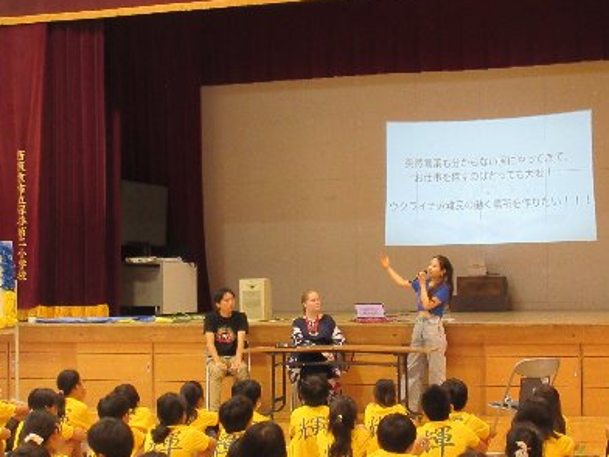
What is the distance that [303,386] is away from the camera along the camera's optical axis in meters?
5.50

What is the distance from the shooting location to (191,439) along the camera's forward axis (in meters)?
4.65

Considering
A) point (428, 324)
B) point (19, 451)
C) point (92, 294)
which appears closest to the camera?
point (19, 451)

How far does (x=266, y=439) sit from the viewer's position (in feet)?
12.9

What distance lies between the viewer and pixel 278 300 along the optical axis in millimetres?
12331

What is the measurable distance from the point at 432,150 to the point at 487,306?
71.9 inches

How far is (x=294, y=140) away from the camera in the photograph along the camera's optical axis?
1246cm

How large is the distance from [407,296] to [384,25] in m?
3.13

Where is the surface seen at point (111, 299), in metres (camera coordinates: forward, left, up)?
(10.29, 1.96, -0.72)

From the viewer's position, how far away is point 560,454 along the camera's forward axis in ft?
15.2

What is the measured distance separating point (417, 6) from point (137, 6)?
3590 millimetres

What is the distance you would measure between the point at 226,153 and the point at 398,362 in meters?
5.54

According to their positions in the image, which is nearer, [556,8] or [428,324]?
[428,324]

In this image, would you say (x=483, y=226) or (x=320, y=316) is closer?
(x=320, y=316)

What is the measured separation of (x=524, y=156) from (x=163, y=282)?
13.4ft

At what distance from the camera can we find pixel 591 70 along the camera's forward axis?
1141cm

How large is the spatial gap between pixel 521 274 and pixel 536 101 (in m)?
1.95

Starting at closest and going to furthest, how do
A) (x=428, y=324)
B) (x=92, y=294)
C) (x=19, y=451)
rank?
(x=19, y=451)
(x=428, y=324)
(x=92, y=294)

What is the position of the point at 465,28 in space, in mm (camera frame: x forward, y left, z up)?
(11356, -1783, 2213)

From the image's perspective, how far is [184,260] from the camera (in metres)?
12.1

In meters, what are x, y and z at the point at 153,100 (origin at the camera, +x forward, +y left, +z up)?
(12.09, 1.80, 1.52)

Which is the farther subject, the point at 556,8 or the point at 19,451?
the point at 556,8

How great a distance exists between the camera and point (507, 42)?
36.8 ft
